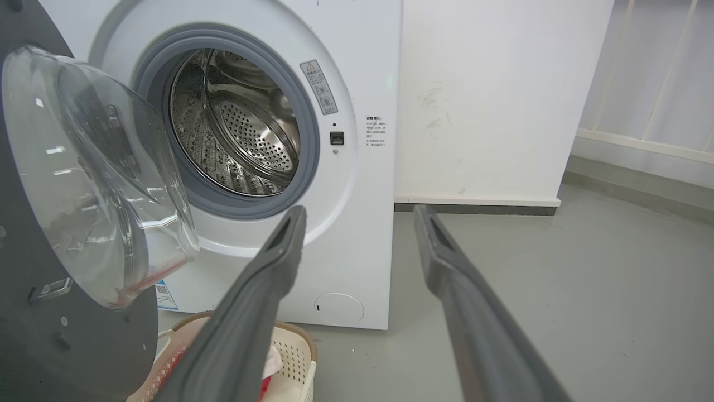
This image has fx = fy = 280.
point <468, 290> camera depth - 7 centimeters
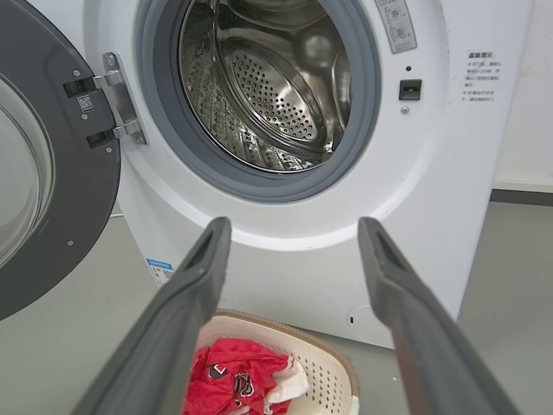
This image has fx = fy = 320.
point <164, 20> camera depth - 43 centimeters
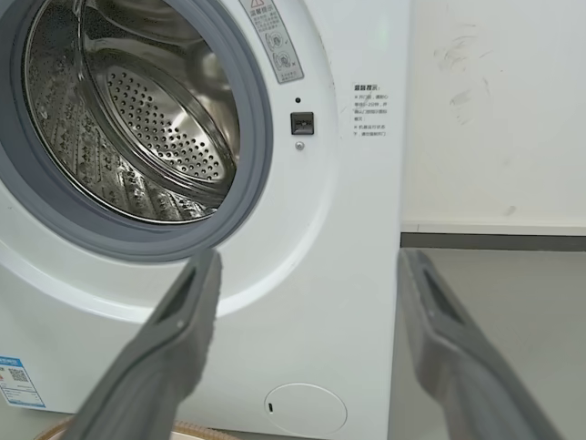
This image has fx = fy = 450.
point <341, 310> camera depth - 52 centimeters
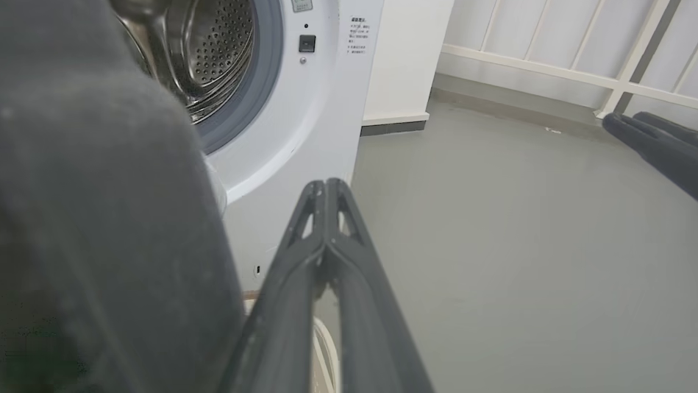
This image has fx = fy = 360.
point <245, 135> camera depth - 50 centimeters
